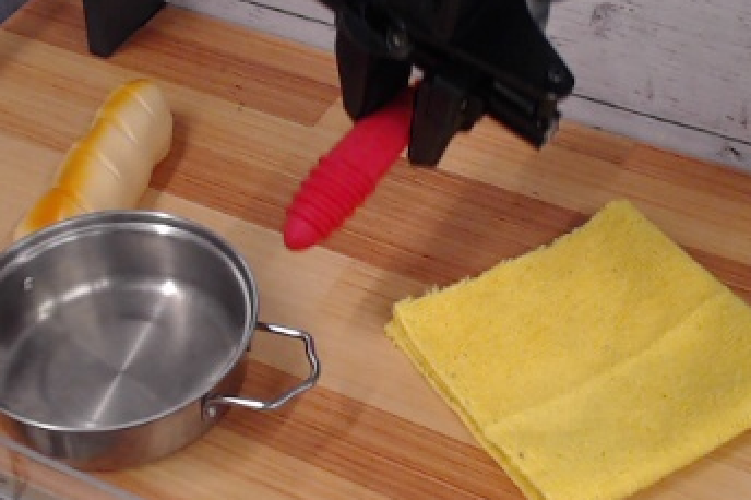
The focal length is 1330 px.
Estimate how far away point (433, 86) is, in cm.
41.1
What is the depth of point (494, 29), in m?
0.400
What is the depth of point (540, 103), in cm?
40.1
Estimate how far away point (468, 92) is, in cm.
40.7
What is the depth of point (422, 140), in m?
0.439
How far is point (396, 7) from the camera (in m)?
0.401
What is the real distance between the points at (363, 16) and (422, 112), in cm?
3.6
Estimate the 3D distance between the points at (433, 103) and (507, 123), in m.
0.024
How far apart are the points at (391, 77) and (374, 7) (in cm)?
4.4
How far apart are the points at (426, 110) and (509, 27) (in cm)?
3.9
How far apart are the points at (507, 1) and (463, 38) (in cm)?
2.1
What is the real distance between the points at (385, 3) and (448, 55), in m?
0.028
